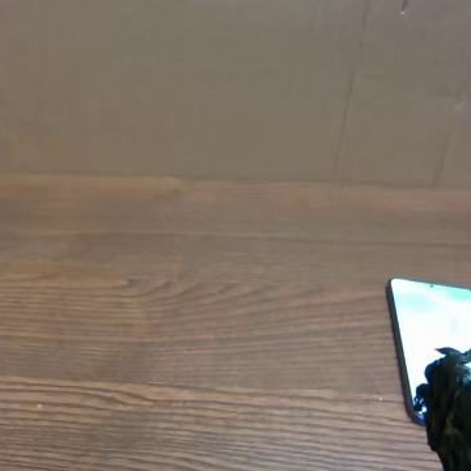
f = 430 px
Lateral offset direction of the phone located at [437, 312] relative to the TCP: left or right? Right
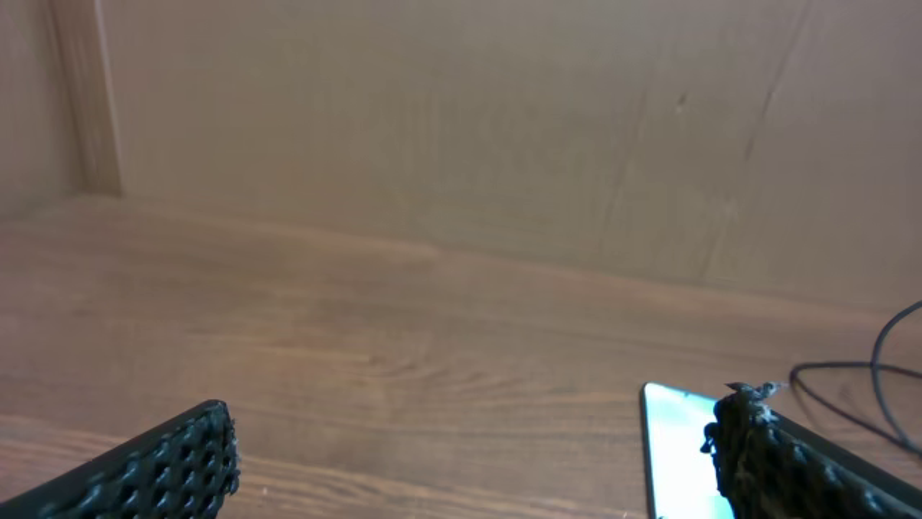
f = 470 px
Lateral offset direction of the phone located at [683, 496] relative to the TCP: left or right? Right
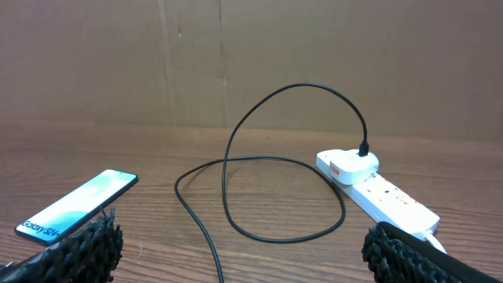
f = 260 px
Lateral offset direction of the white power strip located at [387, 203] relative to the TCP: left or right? Right
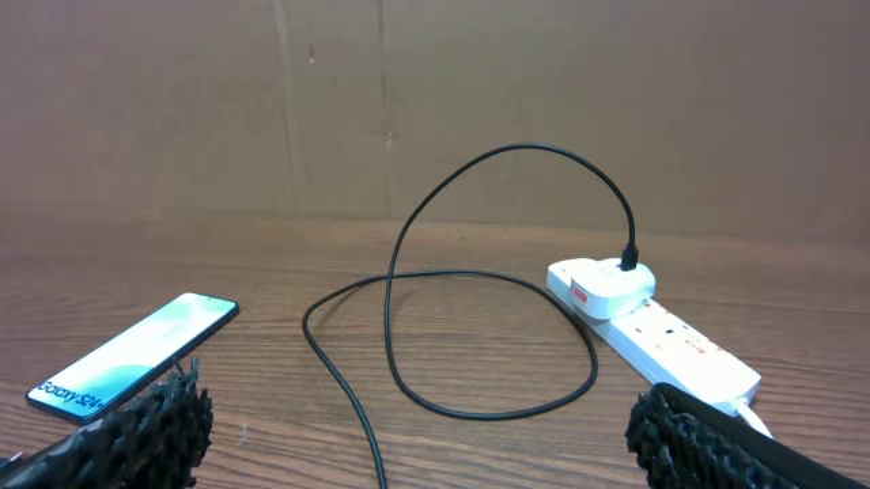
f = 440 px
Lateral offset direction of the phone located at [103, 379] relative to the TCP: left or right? Left
